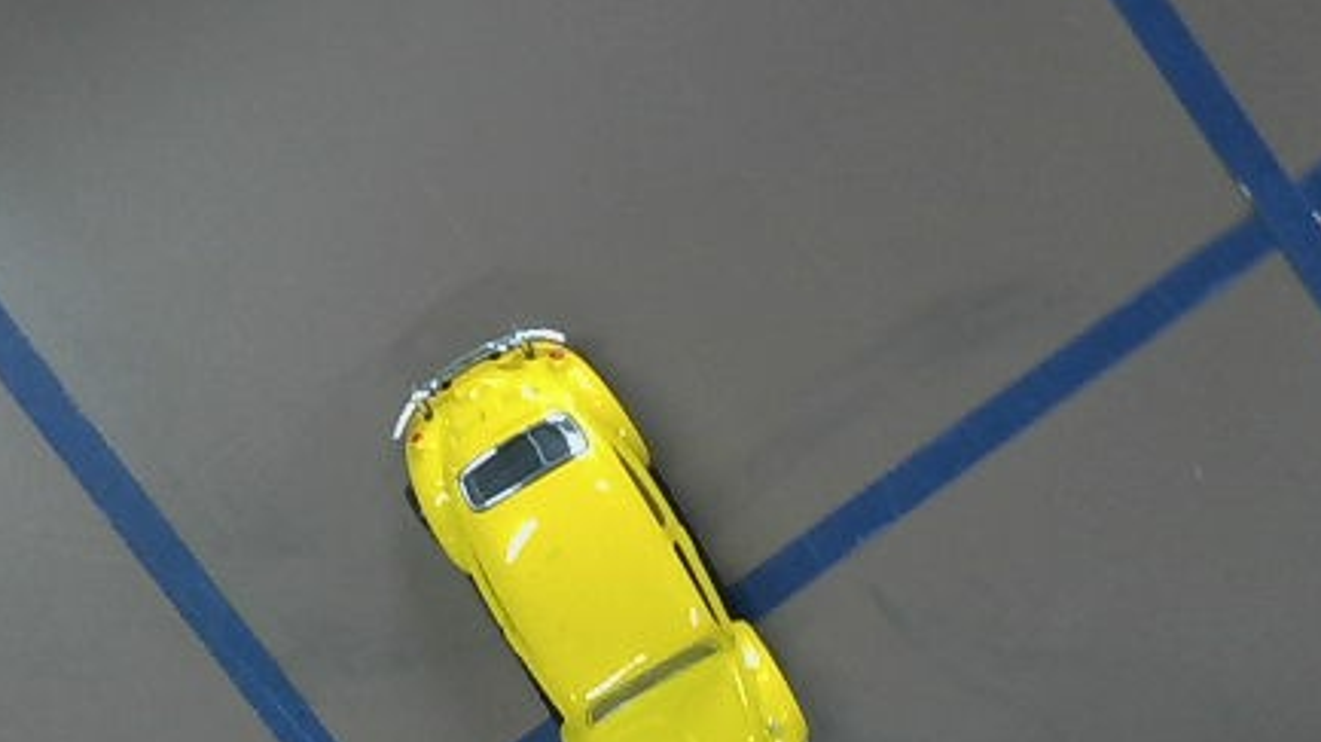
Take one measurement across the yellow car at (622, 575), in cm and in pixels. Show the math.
True size ≈ 4.2 cm
Edges: (511, 644), (688, 536)
Size in the image = √((688 - 511)² + (644 - 536)²) = 207 px
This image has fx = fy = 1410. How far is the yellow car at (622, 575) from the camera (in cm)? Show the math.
Depth = focal length × true size / size in the image = 1410 × 4.2 / 207 = 28.6 cm
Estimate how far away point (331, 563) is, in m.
0.31
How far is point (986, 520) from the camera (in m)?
0.31
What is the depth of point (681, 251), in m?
0.30
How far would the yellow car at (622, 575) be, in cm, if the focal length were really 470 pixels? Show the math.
Depth = focal length × true size / size in the image = 470 × 4.2 / 207 = 9.5 cm
